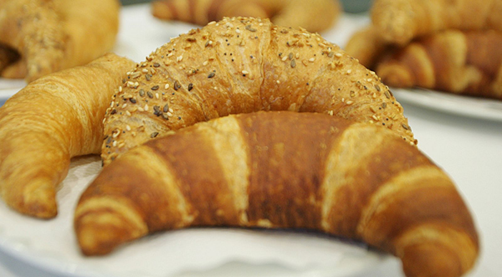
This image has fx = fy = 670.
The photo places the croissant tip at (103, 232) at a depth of 259 millimeters.
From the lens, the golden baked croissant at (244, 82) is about 331 millimeters away.
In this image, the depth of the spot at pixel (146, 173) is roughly 279 millimeters.
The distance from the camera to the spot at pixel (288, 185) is 284 millimeters.
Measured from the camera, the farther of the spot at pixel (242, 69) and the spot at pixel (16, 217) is the spot at pixel (242, 69).
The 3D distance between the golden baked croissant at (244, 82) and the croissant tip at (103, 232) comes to 110 millimeters.
